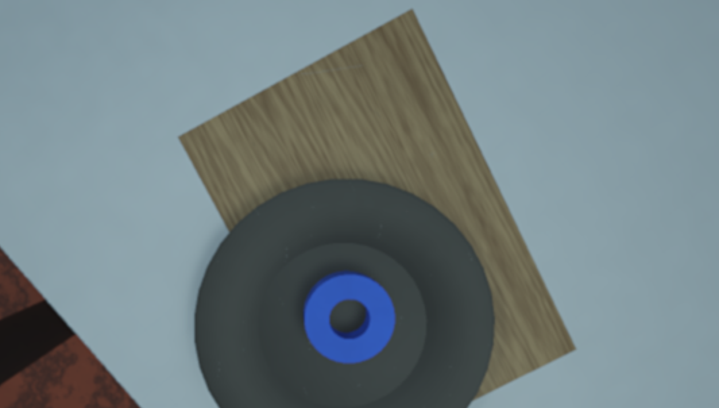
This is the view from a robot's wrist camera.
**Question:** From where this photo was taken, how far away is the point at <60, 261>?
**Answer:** About 0.391 meters

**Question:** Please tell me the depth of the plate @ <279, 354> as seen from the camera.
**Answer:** About 0.414 meters

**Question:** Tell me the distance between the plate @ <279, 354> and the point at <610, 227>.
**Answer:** About 0.284 meters

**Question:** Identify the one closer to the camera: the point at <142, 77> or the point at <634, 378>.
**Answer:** The point at <142, 77>

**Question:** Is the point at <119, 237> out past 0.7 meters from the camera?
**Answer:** Nope

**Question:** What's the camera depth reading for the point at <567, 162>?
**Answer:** About 0.449 meters

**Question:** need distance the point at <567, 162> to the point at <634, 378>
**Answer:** About 0.188 meters

